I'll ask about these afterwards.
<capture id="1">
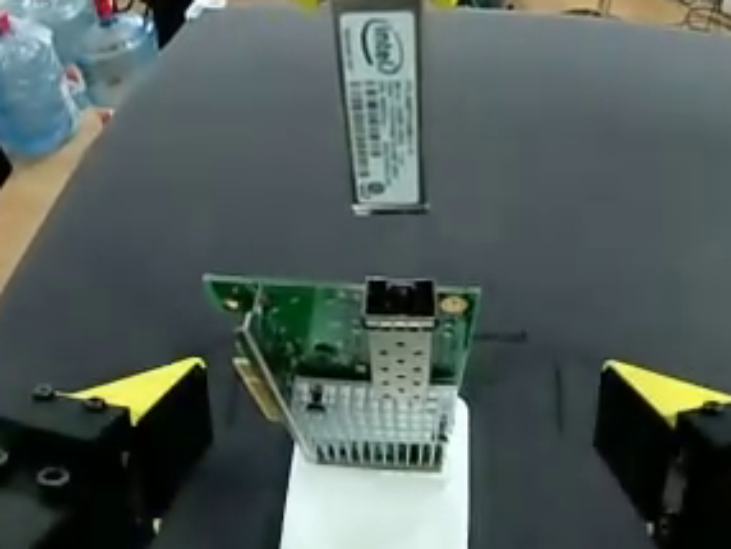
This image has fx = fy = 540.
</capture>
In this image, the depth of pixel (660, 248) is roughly 304 mm.
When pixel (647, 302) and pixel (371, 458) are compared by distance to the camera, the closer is pixel (371, 458).
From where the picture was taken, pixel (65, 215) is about 347 mm away.
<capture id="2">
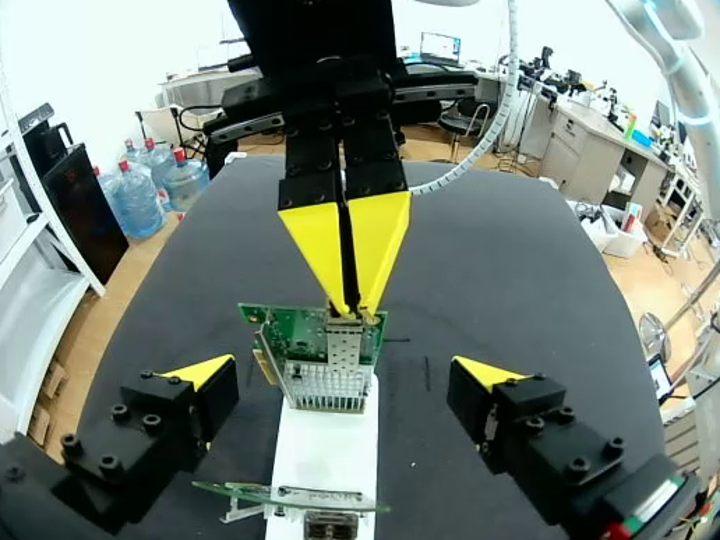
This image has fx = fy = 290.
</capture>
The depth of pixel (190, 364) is 243 mm.
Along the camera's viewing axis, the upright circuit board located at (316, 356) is 146 mm out.
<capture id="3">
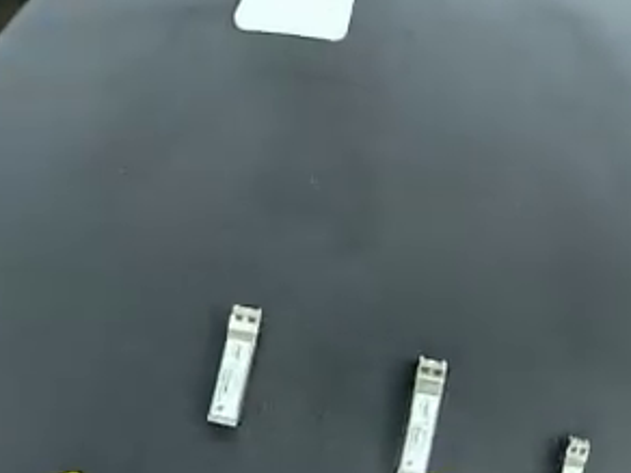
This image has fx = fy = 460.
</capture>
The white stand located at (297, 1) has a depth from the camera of 315 mm.
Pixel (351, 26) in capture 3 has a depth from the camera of 309 mm.
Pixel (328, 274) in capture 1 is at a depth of 312 mm.
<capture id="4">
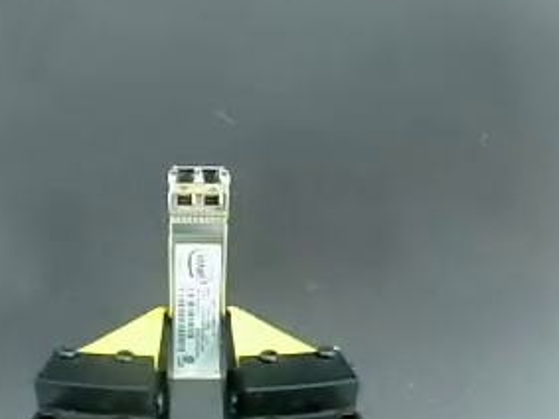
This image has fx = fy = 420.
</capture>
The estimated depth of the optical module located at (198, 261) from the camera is 100 mm.
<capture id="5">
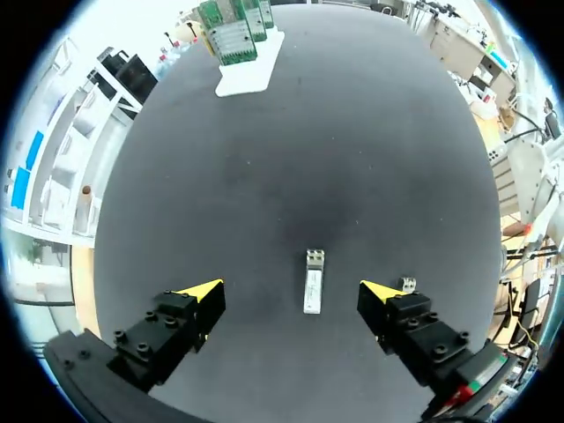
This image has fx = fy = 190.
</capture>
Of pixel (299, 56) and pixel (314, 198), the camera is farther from pixel (299, 56).
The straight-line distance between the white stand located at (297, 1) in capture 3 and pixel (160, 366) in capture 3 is 276 mm.
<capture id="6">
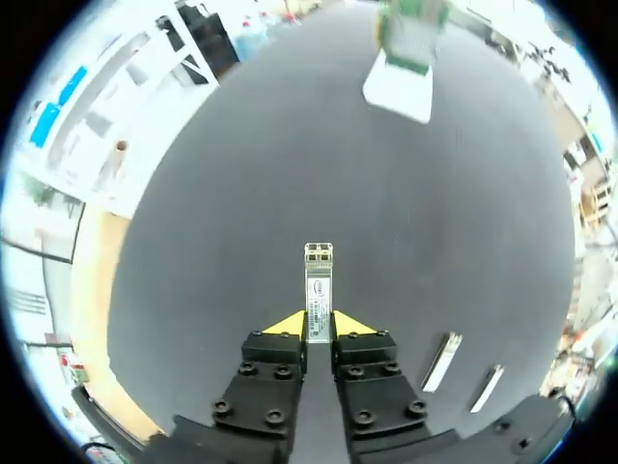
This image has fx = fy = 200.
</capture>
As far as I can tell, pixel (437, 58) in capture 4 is 149 mm from the camera.
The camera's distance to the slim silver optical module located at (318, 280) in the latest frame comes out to 105 mm.
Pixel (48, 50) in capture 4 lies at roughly 128 mm from the camera.
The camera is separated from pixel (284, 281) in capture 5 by 155 mm.
